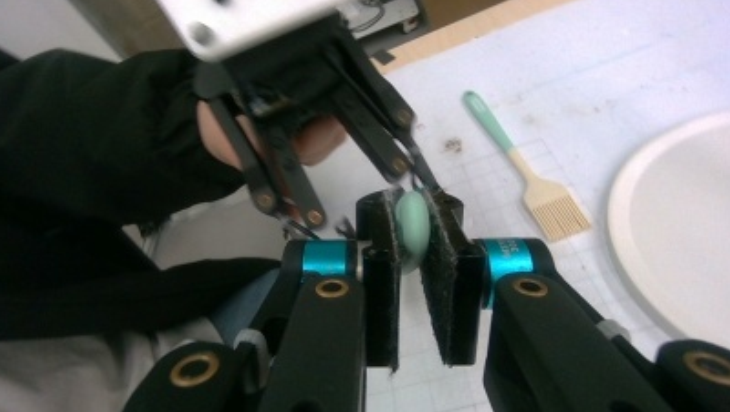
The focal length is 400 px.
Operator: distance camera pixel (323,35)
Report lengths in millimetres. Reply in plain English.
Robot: Relative to the camera, pixel (323,35) sits at a depth of 157 mm.
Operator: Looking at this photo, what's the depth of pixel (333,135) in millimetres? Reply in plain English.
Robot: Pixel (333,135) has a depth from the camera of 231 mm.
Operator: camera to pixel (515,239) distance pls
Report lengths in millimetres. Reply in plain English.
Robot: The distance from the camera to pixel (515,239) is 87 mm.
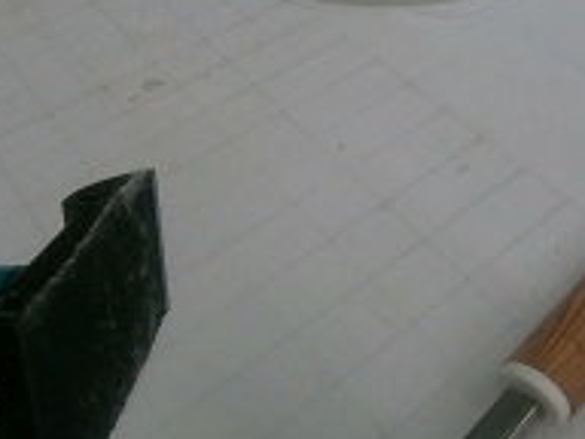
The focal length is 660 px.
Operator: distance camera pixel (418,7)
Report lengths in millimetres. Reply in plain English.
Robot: Relative to the camera, pixel (418,7) sits at a depth of 285 mm.
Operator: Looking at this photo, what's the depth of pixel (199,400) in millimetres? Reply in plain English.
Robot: Pixel (199,400) has a depth from the camera of 184 mm.
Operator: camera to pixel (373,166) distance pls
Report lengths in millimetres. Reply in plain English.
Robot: The distance from the camera to pixel (373,166) is 231 mm.
